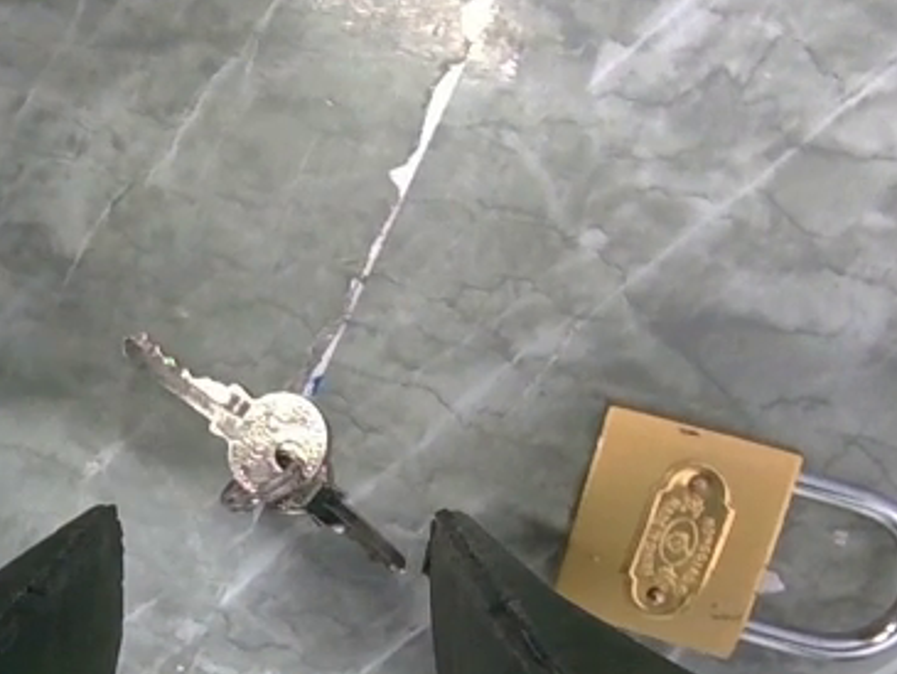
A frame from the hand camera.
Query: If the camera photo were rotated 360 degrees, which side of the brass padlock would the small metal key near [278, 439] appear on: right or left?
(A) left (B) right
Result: (A)
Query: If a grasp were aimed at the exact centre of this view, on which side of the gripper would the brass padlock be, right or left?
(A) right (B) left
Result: (A)
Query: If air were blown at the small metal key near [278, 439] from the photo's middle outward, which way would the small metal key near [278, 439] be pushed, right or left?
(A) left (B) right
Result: (A)
